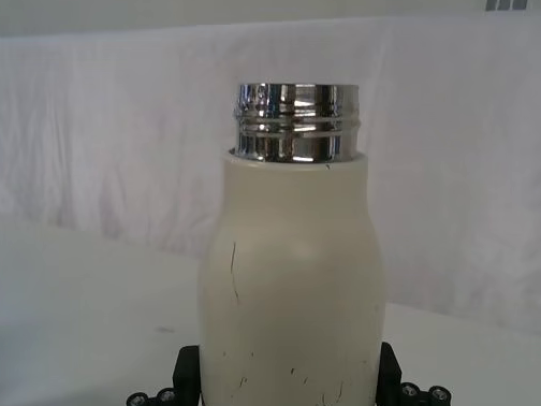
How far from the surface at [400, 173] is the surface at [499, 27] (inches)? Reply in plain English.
The real-world distance between the surface at [499, 27] and the surface at [400, 173] is approximately 6.7 in.
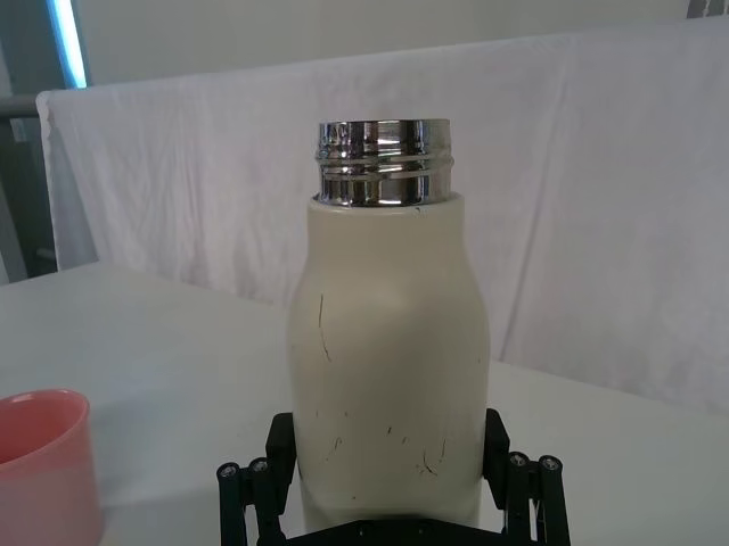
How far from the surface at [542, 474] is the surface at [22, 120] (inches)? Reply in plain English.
The real-world distance between the surface at [22, 120] and the surface at [542, 474] is approximately 52.1 in.
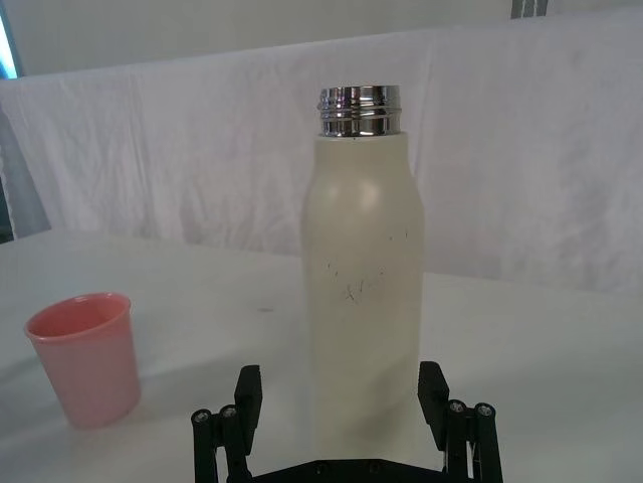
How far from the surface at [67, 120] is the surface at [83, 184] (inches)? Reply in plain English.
The real-world distance between the surface at [83, 184] and the surface at [67, 120] is approximately 5.1 in.
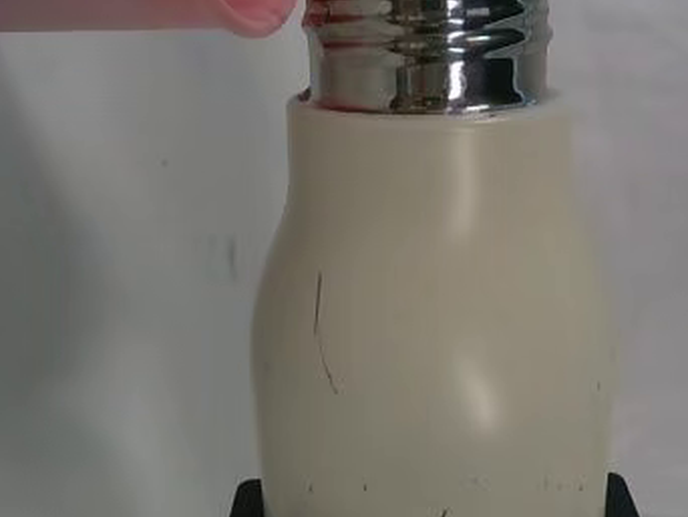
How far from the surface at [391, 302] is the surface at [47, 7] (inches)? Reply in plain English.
The real-world distance between the surface at [47, 7] and the surface at [391, 302] is approximately 2.8 in.
